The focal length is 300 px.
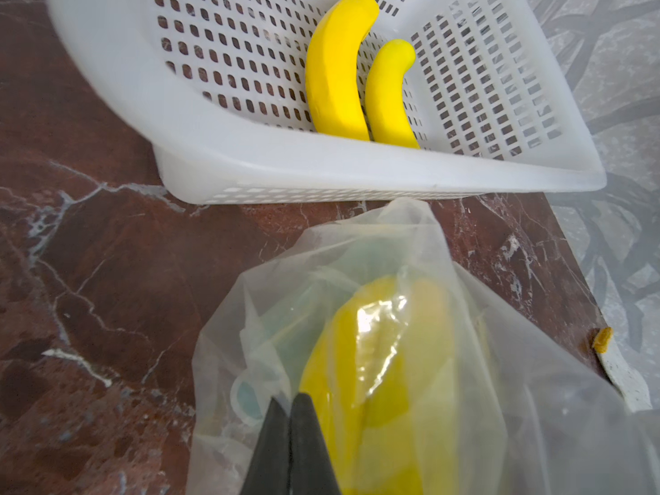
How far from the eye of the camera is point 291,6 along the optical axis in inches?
9.77

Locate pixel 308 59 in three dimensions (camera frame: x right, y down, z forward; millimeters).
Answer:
(-17, -126, 213)

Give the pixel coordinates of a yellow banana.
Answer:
(375, 366)

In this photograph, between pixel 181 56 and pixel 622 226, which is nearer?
pixel 181 56

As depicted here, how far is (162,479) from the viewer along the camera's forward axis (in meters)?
0.118

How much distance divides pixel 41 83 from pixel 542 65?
36.0cm

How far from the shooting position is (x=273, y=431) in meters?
0.077

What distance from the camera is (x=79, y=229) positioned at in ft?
0.395

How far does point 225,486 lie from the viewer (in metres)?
0.124

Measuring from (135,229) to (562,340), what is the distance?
45.0cm

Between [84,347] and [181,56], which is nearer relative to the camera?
[84,347]

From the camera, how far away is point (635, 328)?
549 millimetres

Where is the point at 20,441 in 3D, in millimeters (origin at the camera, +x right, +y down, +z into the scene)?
(-108, 64, 94)

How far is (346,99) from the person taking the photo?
0.206m

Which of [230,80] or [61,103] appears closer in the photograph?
[61,103]

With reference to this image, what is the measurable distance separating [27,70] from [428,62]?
34.0 centimetres

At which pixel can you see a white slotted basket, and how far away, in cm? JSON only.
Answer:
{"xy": [283, 158], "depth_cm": 6.6}

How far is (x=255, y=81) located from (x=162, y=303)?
0.494 ft

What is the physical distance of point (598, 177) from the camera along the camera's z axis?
239 mm
